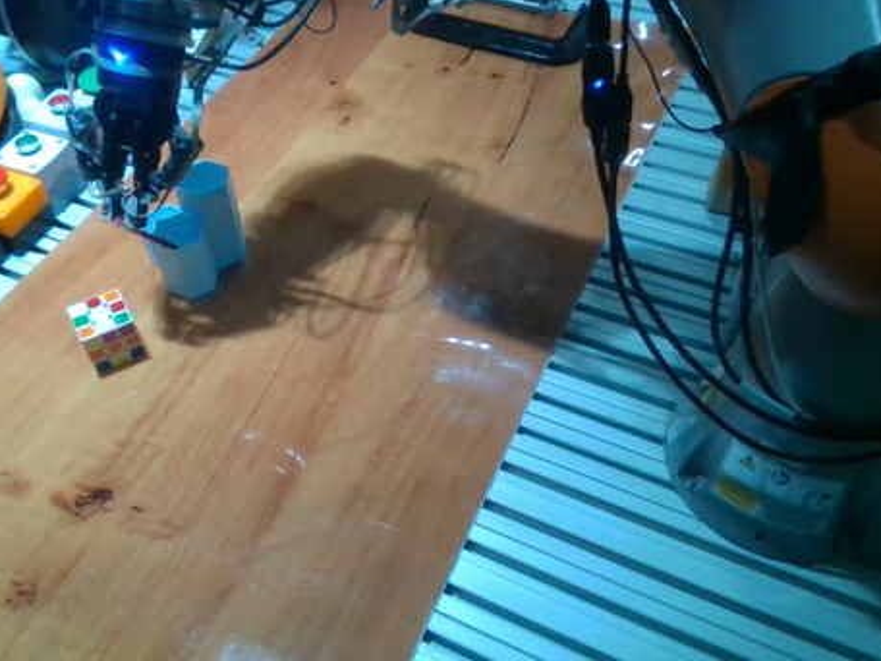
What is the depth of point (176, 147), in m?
0.822
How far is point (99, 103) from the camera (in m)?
0.837
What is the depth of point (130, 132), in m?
0.825
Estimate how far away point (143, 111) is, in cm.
82.5
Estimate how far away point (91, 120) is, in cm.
85.0
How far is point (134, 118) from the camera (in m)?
0.820
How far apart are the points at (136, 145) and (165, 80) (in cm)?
6.8
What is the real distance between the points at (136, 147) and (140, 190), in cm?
4.0
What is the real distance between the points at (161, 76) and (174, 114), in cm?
4.2
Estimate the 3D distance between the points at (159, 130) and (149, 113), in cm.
1.8
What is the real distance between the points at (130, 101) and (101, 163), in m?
0.072
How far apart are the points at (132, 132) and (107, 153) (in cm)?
3.6
